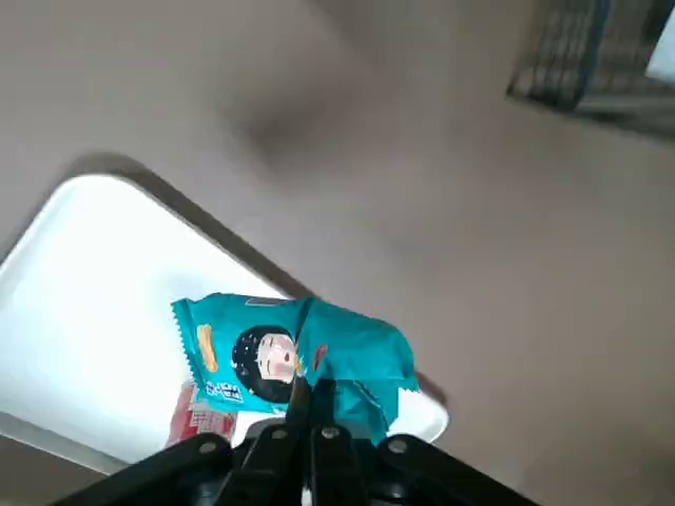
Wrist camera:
<question>Farther one, point x=95, y=317 or point x=252, y=153?</question>
<answer>Point x=95, y=317</answer>
<question>Farther one, point x=216, y=404 or point x=445, y=161?</question>
<answer>Point x=445, y=161</answer>
<question>Farther one, point x=58, y=158 or point x=623, y=387?</question>
<answer>Point x=623, y=387</answer>
<question>I need the actual distance from point x=623, y=387 to point x=58, y=158, not the on-screen one.</question>
<answer>499 mm</answer>
<question>How far apart are point x=95, y=317 and point x=252, y=153 in real space, point to point?</question>
<answer>176 mm</answer>
<question>From the viewpoint of this shot, is point x=25, y=481 under 600 mm away? Return a boolean.</question>
<answer>True</answer>
<question>Q: distance between point x=216, y=404 and point x=25, y=481?</question>
<answer>366 mm</answer>
